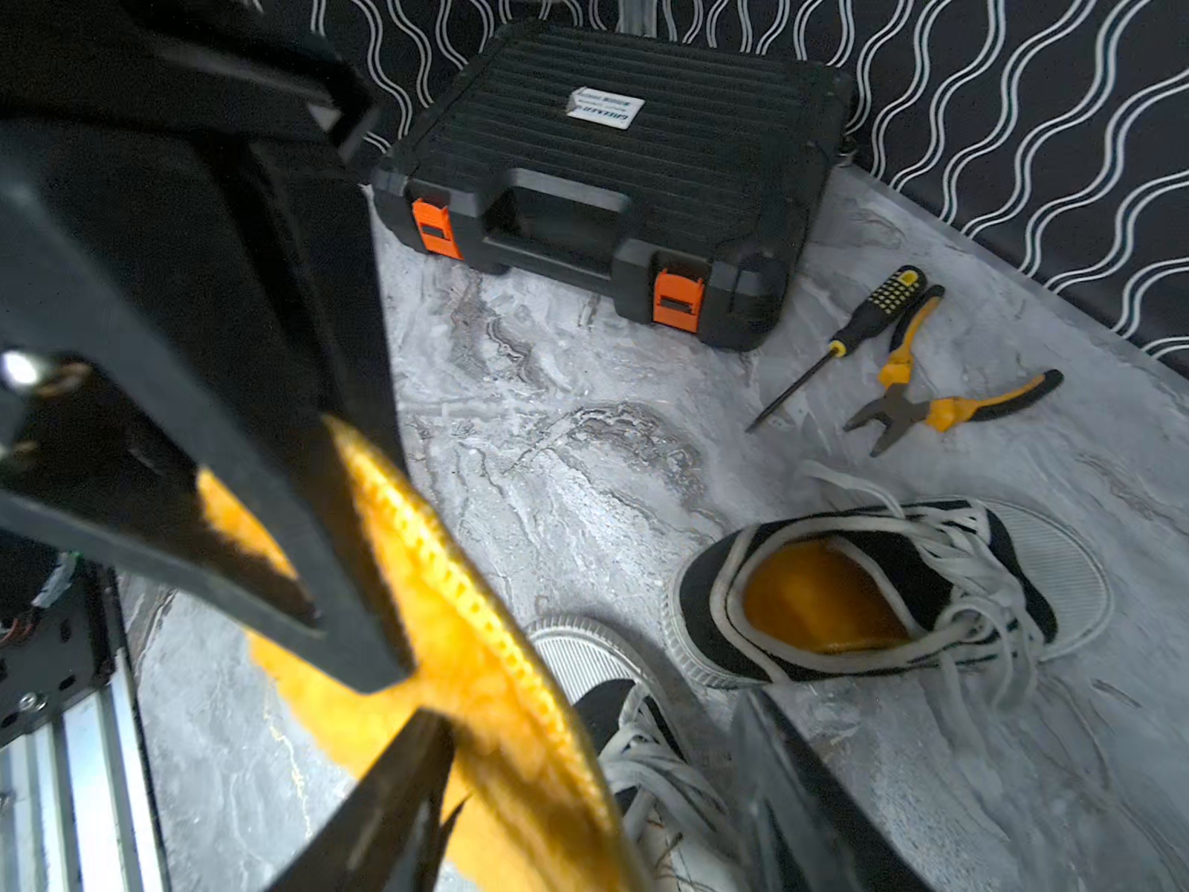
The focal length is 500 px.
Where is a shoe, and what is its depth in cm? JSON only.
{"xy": [889, 586], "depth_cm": 26.1}
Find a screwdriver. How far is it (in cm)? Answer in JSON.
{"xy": [894, 295], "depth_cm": 39.3}
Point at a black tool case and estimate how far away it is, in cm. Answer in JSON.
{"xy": [666, 212], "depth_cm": 38.3}
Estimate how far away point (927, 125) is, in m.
0.455
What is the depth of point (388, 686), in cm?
8.8
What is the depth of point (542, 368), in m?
0.412
